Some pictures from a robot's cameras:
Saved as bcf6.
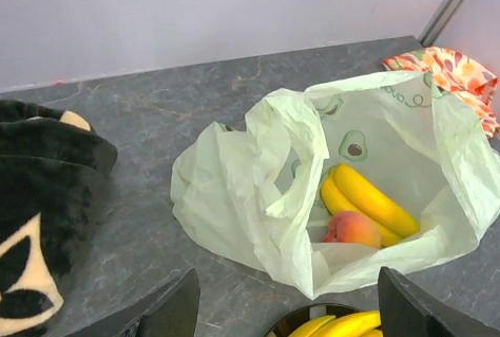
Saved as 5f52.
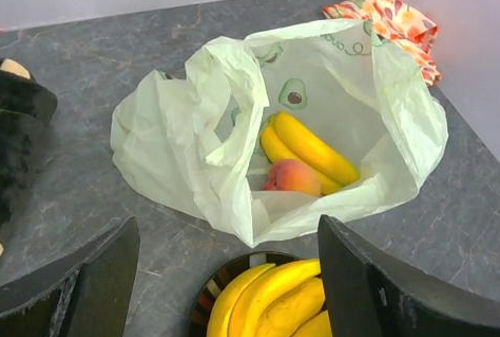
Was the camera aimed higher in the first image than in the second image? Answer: Yes
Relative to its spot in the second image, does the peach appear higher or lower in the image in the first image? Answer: Lower
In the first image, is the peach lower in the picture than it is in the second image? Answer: Yes
